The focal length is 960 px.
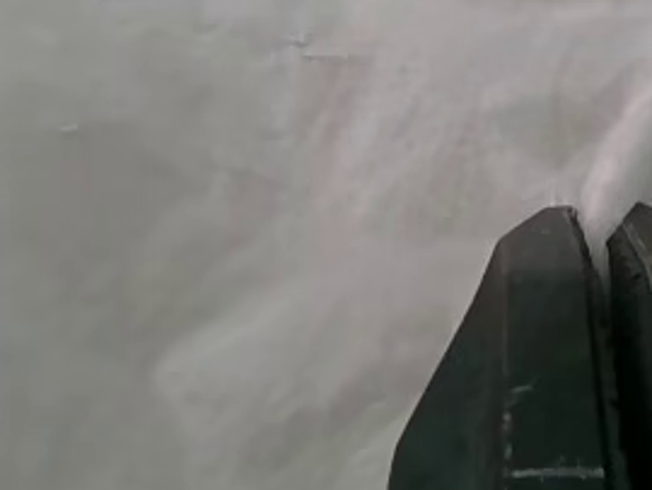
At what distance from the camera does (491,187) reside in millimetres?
129

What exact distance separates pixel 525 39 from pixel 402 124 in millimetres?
22

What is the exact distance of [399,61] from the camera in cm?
14.2

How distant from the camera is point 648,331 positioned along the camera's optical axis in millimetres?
69

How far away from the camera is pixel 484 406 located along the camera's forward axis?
6.6 cm

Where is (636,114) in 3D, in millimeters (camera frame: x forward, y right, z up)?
(97, 33, 14)

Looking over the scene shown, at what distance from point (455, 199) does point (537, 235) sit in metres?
0.049

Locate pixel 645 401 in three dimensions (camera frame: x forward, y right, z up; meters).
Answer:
(0.065, 0.022, -0.011)

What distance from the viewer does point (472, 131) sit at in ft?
0.436

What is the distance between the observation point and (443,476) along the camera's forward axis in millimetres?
63

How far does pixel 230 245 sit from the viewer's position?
0.413 ft

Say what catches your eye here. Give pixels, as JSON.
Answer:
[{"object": "bag", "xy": [165, 153]}]

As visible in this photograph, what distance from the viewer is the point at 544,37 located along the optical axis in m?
0.129
